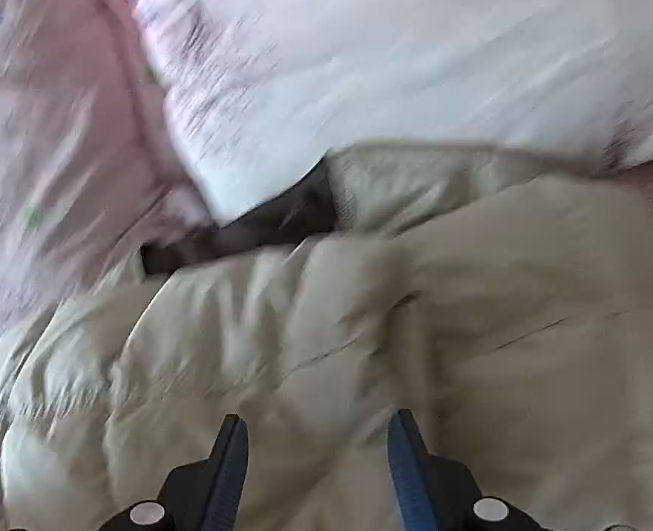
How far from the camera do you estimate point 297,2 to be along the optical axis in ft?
0.789

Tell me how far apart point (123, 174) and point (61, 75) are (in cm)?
10.9

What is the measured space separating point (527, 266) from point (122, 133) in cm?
33.3

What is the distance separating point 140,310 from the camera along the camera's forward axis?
214 millimetres

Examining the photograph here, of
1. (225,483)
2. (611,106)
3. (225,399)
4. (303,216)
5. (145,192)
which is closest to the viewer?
(225,483)

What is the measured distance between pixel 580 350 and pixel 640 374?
0.084 ft

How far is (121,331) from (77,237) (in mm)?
206

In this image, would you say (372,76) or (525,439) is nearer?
(525,439)

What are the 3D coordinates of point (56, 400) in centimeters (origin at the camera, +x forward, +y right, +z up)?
(19.3, -13.5, -6.5)

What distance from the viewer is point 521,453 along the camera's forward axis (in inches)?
5.13

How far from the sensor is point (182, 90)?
1.008 feet

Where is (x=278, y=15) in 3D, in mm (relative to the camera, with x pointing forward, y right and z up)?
(249, -28, 154)

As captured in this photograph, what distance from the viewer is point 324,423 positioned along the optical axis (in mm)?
159

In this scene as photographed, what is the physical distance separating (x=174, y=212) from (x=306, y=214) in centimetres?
15.5

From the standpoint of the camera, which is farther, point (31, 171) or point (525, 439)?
point (31, 171)

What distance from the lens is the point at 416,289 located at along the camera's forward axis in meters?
0.190

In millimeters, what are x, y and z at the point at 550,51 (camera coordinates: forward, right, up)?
(202, 118, 115)

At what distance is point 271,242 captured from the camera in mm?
304

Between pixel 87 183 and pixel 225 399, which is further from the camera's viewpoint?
pixel 87 183

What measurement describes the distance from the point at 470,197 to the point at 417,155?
4.0 centimetres

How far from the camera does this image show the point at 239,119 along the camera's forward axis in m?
0.295

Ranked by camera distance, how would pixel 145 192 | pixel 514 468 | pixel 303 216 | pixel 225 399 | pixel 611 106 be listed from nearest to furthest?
1. pixel 514 468
2. pixel 225 399
3. pixel 611 106
4. pixel 303 216
5. pixel 145 192

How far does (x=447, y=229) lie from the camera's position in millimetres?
211
